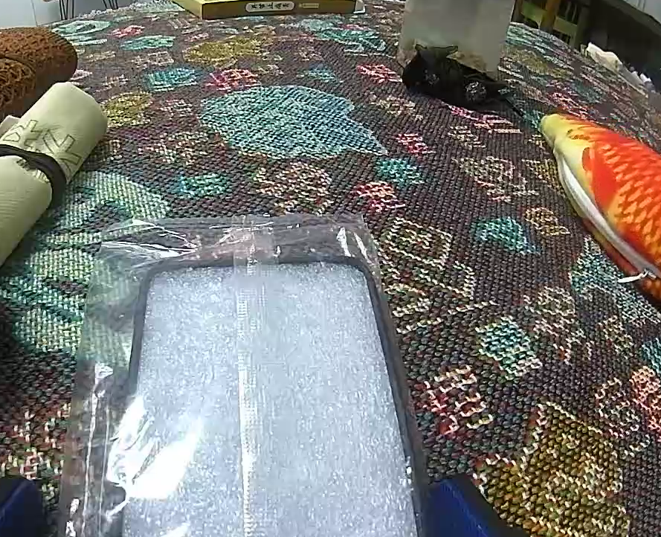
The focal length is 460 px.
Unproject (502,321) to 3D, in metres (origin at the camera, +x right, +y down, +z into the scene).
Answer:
(0.063, 0.017, 0.159)

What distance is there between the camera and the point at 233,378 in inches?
4.54

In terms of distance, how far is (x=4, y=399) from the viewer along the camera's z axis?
0.105m

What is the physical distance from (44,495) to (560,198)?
269mm

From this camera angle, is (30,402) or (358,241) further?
(358,241)

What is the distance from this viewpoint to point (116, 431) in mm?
101

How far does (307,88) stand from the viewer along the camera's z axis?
27.9 centimetres

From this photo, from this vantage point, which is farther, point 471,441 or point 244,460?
point 471,441

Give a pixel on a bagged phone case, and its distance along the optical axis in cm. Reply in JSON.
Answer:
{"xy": [249, 469], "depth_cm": 9.8}

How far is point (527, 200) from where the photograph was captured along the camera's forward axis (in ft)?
0.738

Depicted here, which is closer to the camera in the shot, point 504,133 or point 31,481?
point 31,481

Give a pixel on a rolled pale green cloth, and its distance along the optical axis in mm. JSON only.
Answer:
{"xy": [26, 172], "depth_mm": 149}

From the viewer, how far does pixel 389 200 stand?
7.80 inches

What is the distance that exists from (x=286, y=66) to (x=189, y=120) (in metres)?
0.109

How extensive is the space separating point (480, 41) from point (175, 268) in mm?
296

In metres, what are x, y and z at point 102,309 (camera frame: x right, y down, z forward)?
(-0.073, 0.012, 0.135)

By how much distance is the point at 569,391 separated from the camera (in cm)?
14.0

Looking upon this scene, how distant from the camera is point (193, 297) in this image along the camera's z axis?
13.4 centimetres

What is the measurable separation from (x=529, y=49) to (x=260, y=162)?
20.38 inches
